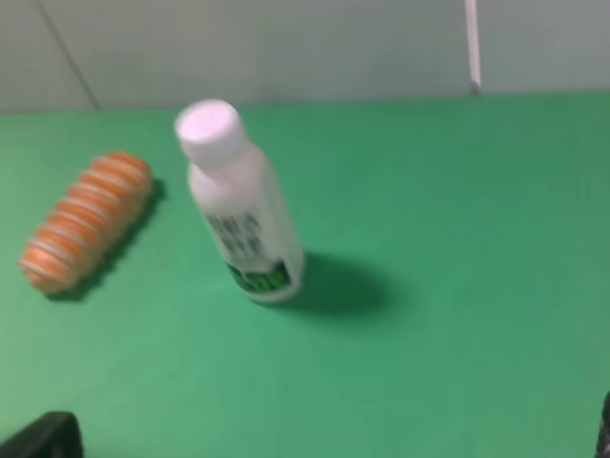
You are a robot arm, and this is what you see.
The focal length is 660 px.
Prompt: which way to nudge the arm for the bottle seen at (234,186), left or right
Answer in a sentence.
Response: To reach the bottle seen at (234,186), the hand has to go left.

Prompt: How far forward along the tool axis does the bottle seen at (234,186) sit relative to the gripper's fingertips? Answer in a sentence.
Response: Measured along the approach axis, the fingertips are short of the bottle seen at (234,186) by 0.298 m.

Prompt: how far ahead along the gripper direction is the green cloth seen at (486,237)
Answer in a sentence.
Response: Moving straight along its axis, the tool tip reaches the level of the green cloth after 0.369 m.

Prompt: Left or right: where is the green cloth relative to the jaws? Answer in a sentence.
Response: Relative to the gripper, the green cloth is on the right.

